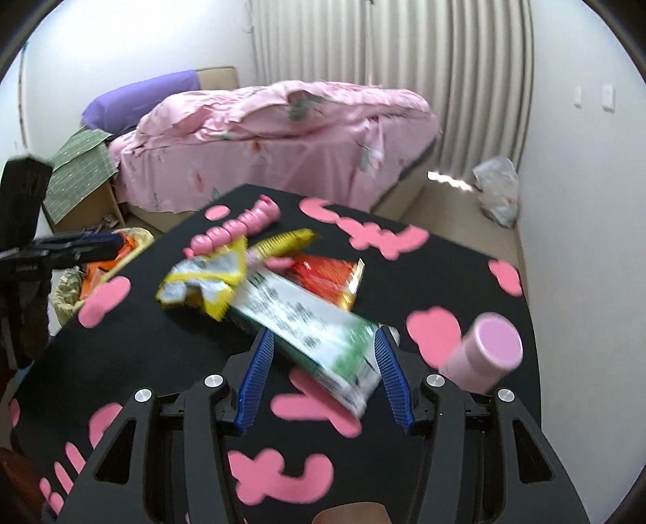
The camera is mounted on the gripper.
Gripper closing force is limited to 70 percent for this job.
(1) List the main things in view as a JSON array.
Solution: ["black table", "bed", "purple pillow", "pink bedding", "curtain", "white plastic bag", "pink ribbed object", "yellow wrapper", "red packet", "green and white package", "pink cylinder", "gripper jaws"]
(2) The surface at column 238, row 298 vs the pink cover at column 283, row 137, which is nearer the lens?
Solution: the surface at column 238, row 298
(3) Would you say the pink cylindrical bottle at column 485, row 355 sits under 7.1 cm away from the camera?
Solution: no
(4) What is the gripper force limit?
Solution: 70 percent
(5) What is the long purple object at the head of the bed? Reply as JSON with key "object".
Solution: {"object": "pillow"}
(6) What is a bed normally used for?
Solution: It is used for sleeping or resting.
